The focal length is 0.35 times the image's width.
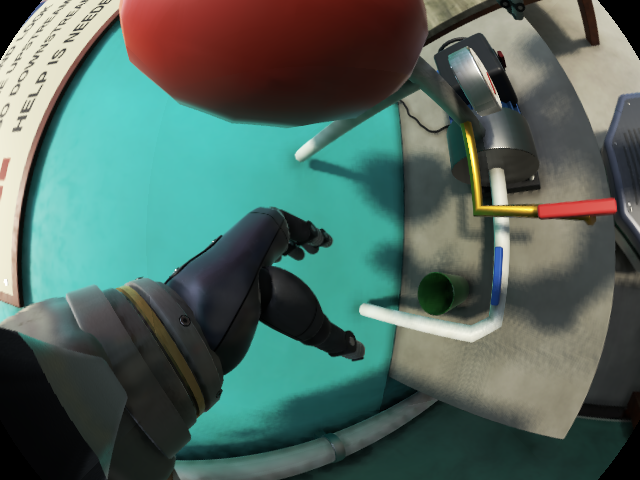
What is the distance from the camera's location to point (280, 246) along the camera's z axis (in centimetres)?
12.2

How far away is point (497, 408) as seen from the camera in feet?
0.80

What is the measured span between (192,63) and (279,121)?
68mm

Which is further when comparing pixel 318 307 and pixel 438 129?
pixel 438 129

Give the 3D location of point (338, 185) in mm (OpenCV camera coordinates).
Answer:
(38, -112, 443)

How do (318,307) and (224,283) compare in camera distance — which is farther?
(318,307)

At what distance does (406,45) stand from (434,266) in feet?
1.50

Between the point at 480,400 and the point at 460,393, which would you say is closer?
the point at 480,400

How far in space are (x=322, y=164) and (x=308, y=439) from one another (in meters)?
0.64

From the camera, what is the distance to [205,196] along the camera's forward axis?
0.31 meters

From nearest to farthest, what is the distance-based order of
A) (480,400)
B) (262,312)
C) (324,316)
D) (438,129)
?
(262,312) → (324,316) → (480,400) → (438,129)

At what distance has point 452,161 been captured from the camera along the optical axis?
0.28m

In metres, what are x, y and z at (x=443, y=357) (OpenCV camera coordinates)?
(0.273, 0.260, 0.389)

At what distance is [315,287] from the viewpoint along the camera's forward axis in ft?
1.34

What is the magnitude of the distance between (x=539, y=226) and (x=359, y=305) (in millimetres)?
403

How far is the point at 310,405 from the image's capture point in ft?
1.28

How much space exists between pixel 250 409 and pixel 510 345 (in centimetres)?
50.8

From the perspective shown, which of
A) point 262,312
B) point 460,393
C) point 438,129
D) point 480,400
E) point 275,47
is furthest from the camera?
point 438,129

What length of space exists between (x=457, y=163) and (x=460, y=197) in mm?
173

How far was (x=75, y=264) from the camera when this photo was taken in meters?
0.19

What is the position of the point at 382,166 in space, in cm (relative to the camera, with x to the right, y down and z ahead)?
(15.5, -18.3, 51.5)

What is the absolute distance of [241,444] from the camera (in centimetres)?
30.3

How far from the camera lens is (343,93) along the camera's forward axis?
101 mm
